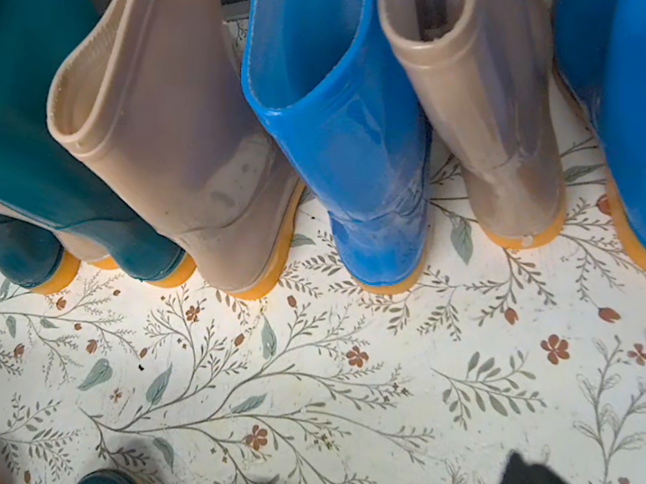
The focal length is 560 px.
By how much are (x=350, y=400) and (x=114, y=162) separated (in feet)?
0.83

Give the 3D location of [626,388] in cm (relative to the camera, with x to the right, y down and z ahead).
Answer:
(18.1, 8.1, 39.2)

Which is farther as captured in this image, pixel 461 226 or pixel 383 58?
pixel 461 226

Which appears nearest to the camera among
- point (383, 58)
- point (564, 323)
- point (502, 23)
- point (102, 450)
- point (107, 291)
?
point (383, 58)

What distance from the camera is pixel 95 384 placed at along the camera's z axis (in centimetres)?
46.3

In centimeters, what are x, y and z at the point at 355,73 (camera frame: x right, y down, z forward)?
(1.0, -5.6, 19.8)

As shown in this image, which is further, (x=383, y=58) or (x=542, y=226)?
(x=542, y=226)

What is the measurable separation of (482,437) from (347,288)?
12.9 centimetres

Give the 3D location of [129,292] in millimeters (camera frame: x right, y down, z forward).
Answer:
(-175, 41, 489)

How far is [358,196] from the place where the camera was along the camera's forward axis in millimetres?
269

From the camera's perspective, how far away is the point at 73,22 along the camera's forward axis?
0.33 meters

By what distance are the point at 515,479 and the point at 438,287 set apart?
1.108ft

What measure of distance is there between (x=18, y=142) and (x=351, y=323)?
0.26m

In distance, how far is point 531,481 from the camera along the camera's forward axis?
3.63 inches

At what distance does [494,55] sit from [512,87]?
0.06m

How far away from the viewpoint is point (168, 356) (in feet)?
1.51

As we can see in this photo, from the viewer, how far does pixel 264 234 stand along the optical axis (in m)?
0.42

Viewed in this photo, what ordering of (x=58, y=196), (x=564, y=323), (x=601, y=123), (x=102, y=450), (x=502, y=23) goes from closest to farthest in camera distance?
(x=502, y=23) → (x=58, y=196) → (x=601, y=123) → (x=564, y=323) → (x=102, y=450)

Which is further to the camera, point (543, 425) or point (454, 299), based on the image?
point (454, 299)

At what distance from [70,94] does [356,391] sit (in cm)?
28.2

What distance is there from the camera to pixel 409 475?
0.40 metres

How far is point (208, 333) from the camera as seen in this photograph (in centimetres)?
46.0

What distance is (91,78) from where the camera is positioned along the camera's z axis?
0.760ft
